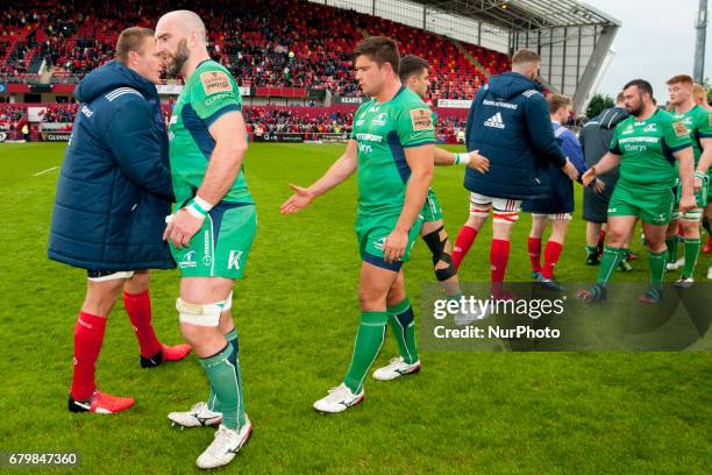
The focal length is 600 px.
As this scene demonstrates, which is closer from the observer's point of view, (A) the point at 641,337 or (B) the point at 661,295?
(A) the point at 641,337

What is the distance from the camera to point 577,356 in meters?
4.65

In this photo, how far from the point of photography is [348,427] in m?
3.51

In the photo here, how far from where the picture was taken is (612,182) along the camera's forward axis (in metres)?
7.52

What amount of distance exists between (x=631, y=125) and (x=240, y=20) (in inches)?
1835

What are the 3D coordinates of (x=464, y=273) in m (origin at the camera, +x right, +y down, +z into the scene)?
(1.31, 0.43, 7.24)

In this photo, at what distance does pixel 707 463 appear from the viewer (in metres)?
3.10

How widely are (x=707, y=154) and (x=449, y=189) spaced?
882 centimetres

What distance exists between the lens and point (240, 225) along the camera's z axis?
3.05 m

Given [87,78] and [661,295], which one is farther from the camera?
[661,295]

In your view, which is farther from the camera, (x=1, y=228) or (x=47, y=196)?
(x=47, y=196)

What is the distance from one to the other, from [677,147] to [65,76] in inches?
1665

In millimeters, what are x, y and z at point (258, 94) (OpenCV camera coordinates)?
(-6783, -9951, 42062)

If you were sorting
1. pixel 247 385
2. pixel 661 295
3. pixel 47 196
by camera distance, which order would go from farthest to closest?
pixel 47 196 > pixel 661 295 > pixel 247 385

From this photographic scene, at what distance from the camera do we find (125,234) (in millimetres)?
3475

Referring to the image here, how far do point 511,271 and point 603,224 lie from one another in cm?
197

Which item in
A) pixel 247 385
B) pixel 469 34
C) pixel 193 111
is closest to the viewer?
pixel 193 111

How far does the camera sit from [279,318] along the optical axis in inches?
218

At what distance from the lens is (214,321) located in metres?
3.04

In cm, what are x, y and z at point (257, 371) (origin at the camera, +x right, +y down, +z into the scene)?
(-71, 97, 433)

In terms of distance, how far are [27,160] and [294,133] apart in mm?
19144

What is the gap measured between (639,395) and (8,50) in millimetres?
48549

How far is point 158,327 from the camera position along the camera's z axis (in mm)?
5293
